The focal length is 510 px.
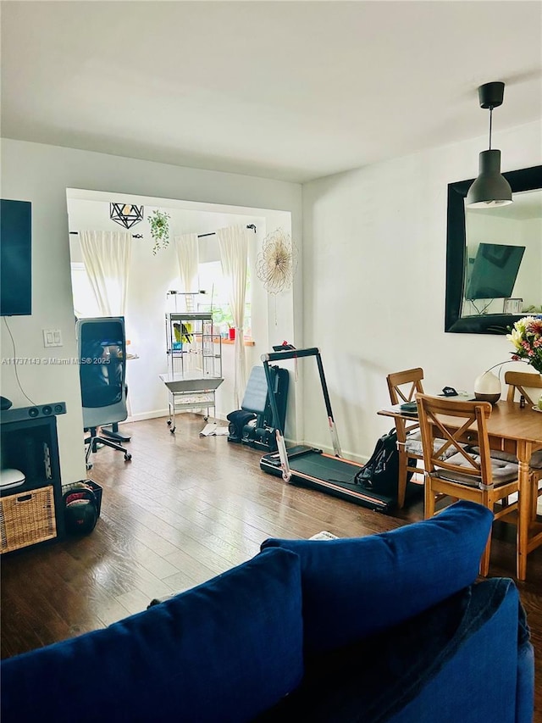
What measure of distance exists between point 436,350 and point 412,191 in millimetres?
1227

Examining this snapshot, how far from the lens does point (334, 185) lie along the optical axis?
4469 millimetres

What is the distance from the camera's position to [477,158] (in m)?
3.44

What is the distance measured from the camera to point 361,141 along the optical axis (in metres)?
3.47

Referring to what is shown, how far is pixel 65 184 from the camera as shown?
3.41 meters

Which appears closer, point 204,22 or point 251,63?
point 204,22

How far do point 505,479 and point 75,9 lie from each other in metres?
2.85

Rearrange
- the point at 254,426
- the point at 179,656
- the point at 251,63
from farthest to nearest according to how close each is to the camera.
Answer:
the point at 254,426 → the point at 251,63 → the point at 179,656

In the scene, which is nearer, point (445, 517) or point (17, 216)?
point (445, 517)

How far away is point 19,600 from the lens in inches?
102

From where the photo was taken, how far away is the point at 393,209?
13.2 feet

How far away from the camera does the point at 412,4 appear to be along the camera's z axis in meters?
1.79

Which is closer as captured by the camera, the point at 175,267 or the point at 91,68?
the point at 91,68

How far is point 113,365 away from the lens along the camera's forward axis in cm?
468

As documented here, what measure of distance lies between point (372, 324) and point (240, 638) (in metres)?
3.63

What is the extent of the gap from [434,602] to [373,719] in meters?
0.32

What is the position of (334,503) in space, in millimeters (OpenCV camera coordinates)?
(456, 1029, 3662)

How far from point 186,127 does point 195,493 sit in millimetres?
2581

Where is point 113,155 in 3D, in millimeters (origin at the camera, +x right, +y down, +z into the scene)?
(-1115, -1460, 3594)

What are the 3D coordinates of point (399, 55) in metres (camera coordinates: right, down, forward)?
(0.55, -1.32, 2.18)

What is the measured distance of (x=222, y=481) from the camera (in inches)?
164

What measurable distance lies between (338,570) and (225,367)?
210 inches

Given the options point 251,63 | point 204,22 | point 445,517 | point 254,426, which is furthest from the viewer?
point 254,426
